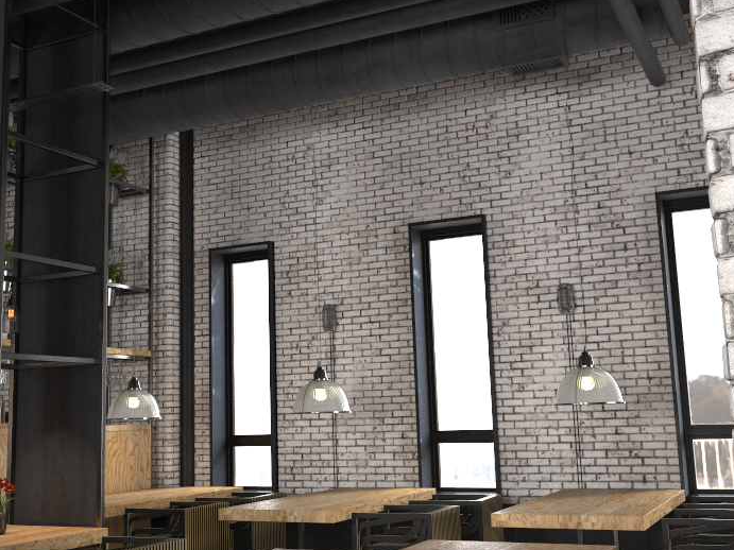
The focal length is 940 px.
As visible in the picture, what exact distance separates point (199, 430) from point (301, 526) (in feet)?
10.4

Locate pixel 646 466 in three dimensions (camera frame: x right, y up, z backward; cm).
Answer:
(245, -168, -836)

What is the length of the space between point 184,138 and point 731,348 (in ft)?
32.3

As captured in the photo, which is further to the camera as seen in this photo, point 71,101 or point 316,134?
point 316,134

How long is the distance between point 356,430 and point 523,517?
341cm

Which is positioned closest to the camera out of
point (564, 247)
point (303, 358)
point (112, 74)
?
point (112, 74)

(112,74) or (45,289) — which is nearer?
(45,289)

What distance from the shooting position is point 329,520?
22.8 feet

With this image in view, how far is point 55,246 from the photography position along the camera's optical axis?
6.74 m

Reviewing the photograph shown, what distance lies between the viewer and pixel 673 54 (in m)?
8.69

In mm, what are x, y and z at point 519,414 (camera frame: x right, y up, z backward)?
(1429, -1305, -8886)

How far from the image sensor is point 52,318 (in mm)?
6665

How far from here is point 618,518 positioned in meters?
6.10

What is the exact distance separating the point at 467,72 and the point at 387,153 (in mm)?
1947

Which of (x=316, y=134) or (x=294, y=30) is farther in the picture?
(x=316, y=134)

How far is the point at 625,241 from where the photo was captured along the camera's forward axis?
341 inches

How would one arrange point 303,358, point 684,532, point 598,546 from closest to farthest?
1. point 598,546
2. point 684,532
3. point 303,358

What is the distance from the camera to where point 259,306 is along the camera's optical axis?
1058 centimetres

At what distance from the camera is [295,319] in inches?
394

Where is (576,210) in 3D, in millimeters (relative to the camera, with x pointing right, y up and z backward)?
(1963, 605, -8899)

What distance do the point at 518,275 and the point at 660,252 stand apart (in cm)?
131

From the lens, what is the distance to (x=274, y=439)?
990 centimetres

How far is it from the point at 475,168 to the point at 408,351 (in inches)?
76.6
